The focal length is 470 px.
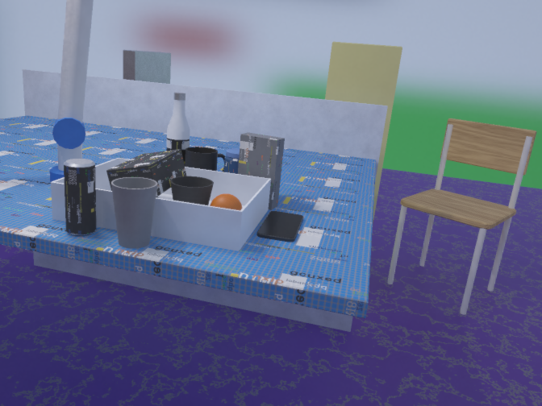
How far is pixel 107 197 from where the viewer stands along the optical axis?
0.869 metres

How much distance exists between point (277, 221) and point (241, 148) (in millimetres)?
202

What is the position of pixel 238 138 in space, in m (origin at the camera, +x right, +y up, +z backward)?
(-0.132, 0.259, -1.903)

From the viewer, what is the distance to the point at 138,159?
0.993 meters

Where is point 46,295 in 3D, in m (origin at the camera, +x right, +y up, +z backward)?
(-0.996, -0.410, -2.047)

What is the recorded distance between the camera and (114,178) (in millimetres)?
917

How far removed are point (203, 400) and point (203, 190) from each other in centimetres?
90.2

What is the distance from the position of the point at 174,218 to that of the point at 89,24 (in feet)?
1.749

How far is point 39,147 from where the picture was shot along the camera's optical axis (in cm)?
149.9

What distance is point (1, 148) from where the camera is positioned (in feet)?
4.691

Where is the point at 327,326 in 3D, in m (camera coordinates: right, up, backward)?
(0.239, -0.531, -2.042)

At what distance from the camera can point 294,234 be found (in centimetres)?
93.4

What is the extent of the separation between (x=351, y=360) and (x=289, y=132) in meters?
0.911

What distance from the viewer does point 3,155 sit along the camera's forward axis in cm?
134.6

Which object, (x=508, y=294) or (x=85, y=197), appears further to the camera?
(x=508, y=294)

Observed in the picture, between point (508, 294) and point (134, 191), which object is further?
point (508, 294)

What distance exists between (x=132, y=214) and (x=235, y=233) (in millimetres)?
181

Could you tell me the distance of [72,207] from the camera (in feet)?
2.679

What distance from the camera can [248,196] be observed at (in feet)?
3.564

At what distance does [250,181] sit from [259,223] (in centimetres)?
12.3
